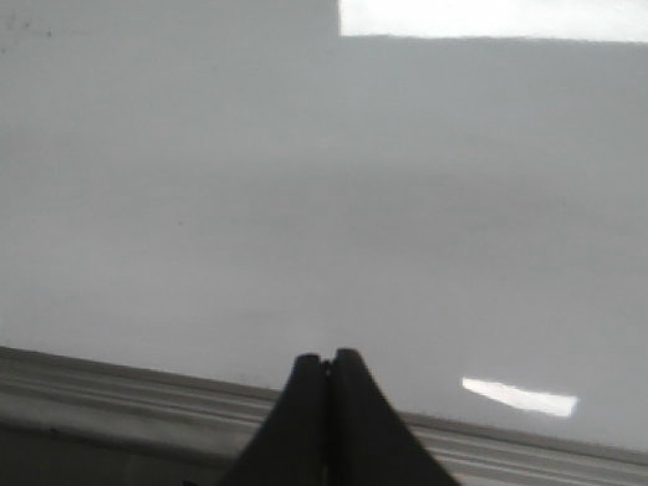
depth reading for point (x=370, y=428) = 86 mm.
point (x=626, y=456) distance to camera = 161 mm.
depth of point (x=183, y=229) = 179 mm.
estimated depth of point (x=250, y=64) = 171 mm.
depth reading for point (x=566, y=270) = 163 mm.
distance from camera to point (x=188, y=362) = 175 mm.
